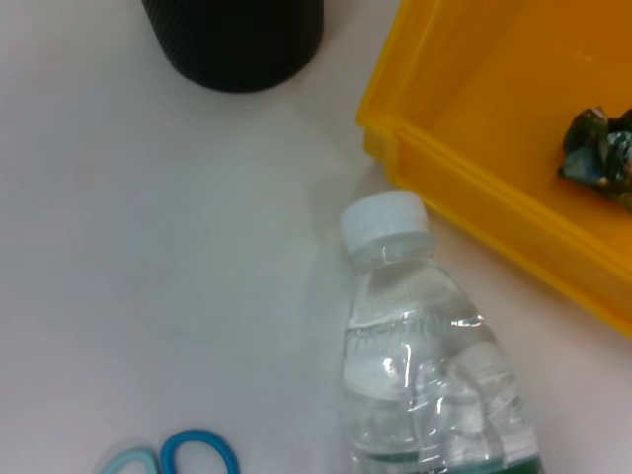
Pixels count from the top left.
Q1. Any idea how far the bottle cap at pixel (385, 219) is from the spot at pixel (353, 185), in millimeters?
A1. Approx. 49 mm

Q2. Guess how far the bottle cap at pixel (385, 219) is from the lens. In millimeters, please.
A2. Approx. 218 mm

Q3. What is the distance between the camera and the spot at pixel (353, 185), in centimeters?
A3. Approx. 26 cm

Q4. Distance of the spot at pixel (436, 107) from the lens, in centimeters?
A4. Approx. 26 cm

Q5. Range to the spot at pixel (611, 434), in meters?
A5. Approx. 0.23 m

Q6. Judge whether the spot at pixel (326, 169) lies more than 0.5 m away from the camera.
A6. No

